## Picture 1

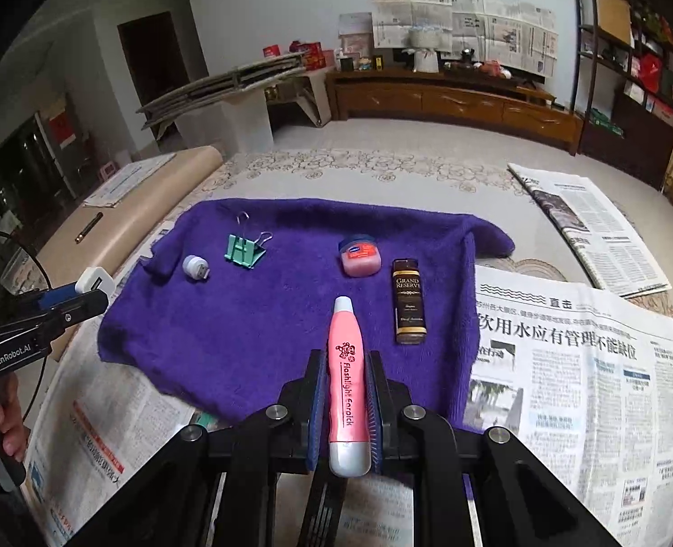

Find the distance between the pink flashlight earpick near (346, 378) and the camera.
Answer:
around 11.0 cm
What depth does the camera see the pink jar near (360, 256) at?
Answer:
around 23.7 cm
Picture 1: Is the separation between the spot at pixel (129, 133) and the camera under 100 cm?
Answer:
no
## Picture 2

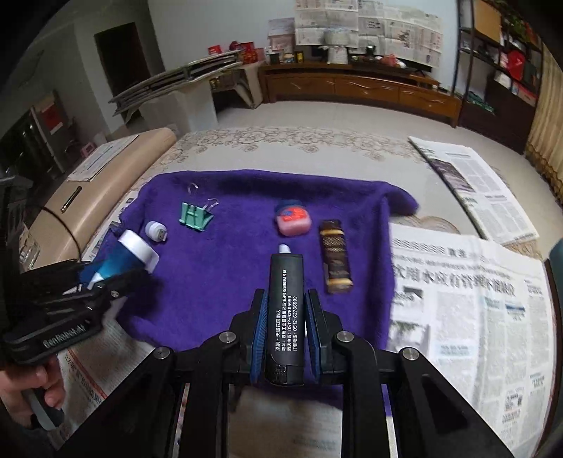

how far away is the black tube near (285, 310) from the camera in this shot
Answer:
around 11.4 cm
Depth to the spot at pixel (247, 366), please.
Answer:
around 6.5 cm
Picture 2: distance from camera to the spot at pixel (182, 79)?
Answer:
around 87.1 cm
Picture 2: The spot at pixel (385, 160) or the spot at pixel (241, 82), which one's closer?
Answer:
the spot at pixel (385, 160)
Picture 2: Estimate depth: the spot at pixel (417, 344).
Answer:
around 14.8 cm
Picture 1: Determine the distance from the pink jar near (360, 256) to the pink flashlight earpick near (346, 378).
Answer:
around 14.1 cm
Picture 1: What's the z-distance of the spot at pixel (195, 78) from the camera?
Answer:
around 285.8 cm
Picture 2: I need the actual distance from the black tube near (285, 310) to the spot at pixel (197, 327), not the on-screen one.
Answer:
around 11.1 cm
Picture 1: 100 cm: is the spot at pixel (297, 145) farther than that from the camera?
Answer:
yes
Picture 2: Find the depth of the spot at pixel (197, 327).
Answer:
around 17.7 cm
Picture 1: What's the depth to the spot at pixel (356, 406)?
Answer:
around 10.3 cm
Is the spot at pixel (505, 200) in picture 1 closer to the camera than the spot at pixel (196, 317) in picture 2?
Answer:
no
